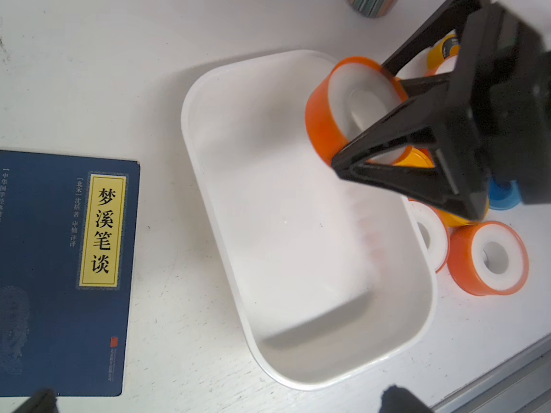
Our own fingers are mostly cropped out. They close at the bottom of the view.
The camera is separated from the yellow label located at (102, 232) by 27.7 centimeters.
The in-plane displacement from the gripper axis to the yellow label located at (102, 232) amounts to 10.9 centimeters to the left and 4.4 centimeters down.
